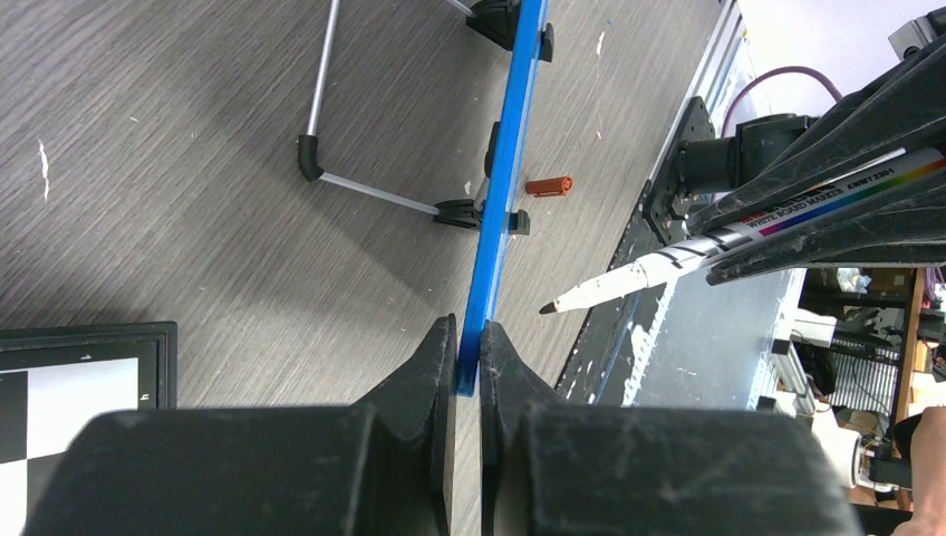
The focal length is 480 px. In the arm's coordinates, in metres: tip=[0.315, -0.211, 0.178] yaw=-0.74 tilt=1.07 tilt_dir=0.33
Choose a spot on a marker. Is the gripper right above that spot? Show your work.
Marker: pixel (915, 166)
Going straight down, the gripper lands at: (278, 303)
Gap right in the picture ≈ 0.086 m
Gap up in the picture ≈ 0.046 m
Picture right, in the arm's axes = (cos(yaw), sin(yaw)) = (cos(-0.74), sin(-0.74)) = (0.738, -0.674)
Picture up, in the arm's axes = (-sin(yaw), cos(yaw)) = (0.674, 0.738)
Move = gap right * picture right + gap up * picture up = 0.086 * (0.738, -0.674) + 0.046 * (0.674, 0.738) = (0.094, -0.024) m
Goal = tip + move = (0.315, -0.211) + (0.094, -0.024) = (0.409, -0.235) m
Length of the move = sqrt(0.094^2 + (-0.024)^2) = 0.097 m
Lined up (within 0.02 m)? 0.097 >= 0.02, so no
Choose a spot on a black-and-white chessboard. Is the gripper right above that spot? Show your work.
Black-and-white chessboard: pixel (74, 379)
Going straight down, the gripper lands at: (278, 303)
Gap right in the picture ≈ -0.090 m
Gap up in the picture ≈ -0.027 m
Picture right, in the arm's axes = (cos(yaw), sin(yaw)) = (cos(-0.74), sin(-0.74)) = (0.738, -0.674)
Picture up, in the arm's axes = (-sin(yaw), cos(yaw)) = (0.674, 0.738)
Move = gap right * picture right + gap up * picture up = -0.090 * (0.738, -0.674) + (-0.027) * (0.674, 0.738) = (-0.085, 0.041) m
Goal = tip + move = (0.315, -0.211) + (-0.085, 0.041) = (0.230, -0.170) m
Length of the move = sqrt((-0.085)^2 + 0.041^2) = 0.094 m
Lined up (within 0.02 m)? 0.094 >= 0.02, so no
